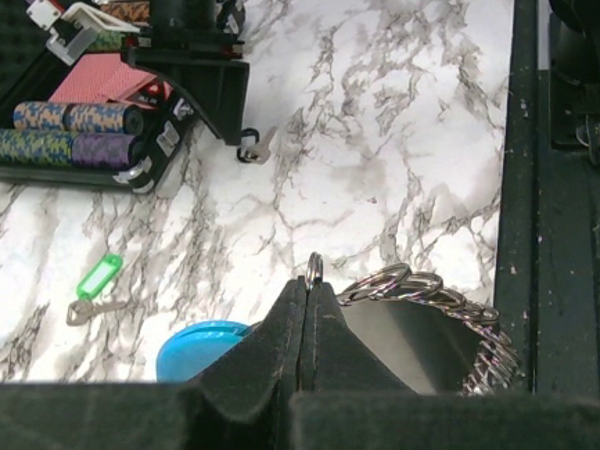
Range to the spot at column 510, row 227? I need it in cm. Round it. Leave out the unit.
43
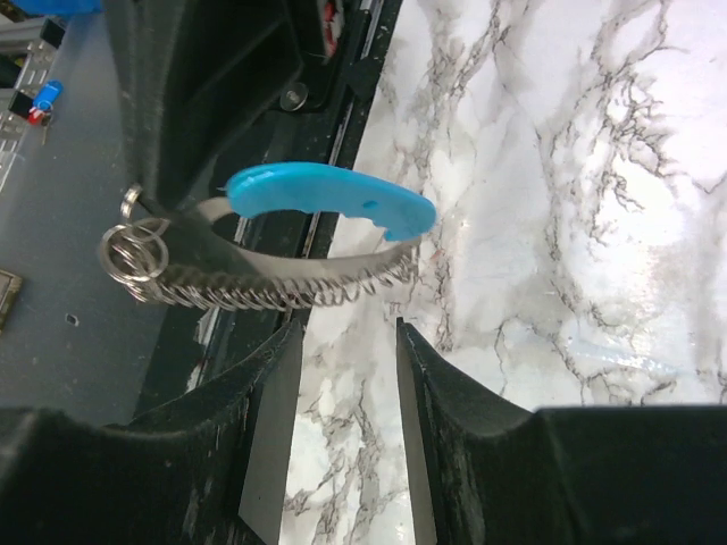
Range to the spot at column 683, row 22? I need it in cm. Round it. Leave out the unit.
30
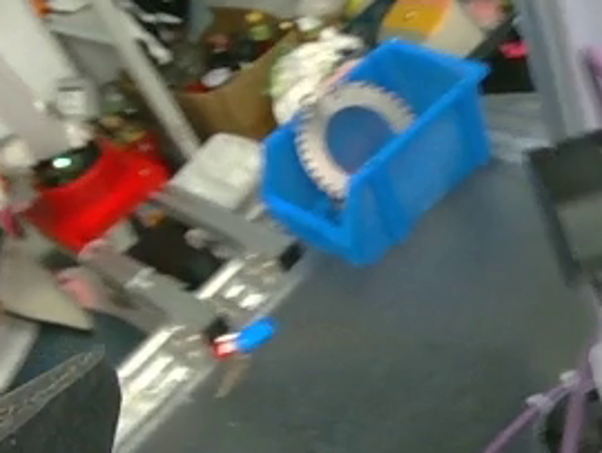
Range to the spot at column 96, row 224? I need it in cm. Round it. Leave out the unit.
112
